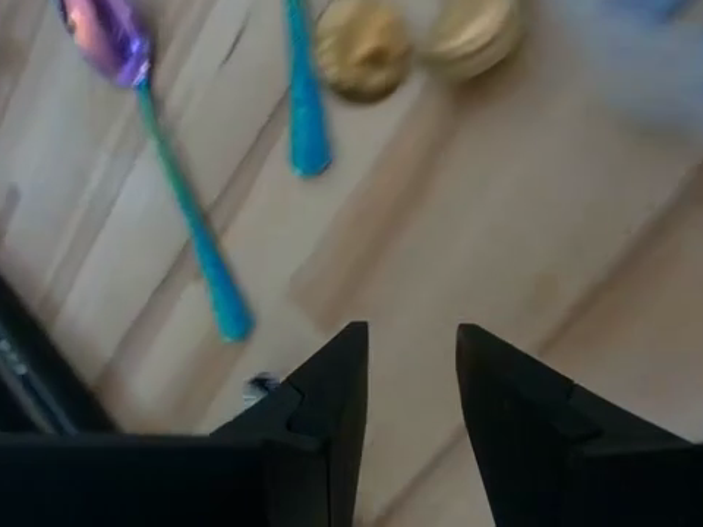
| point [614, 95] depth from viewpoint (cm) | 15 |
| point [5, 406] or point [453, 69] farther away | point [5, 406] |
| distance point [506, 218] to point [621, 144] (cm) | 4 |
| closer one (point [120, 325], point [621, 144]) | point [621, 144] |
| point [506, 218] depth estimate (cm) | 17 |
